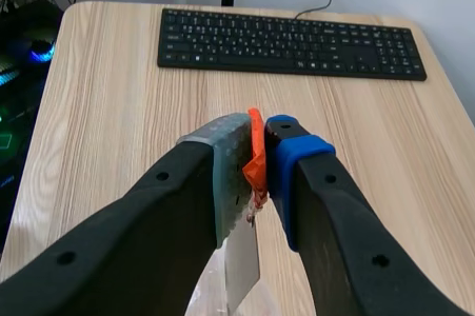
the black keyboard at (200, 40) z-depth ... 0.602m
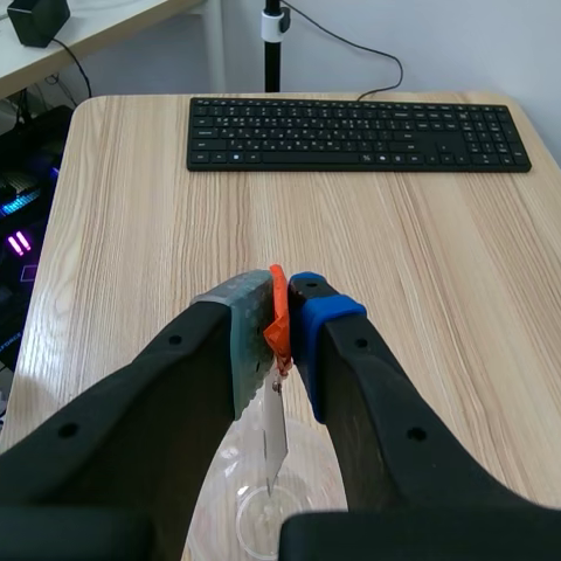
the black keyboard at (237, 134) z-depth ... 0.532m
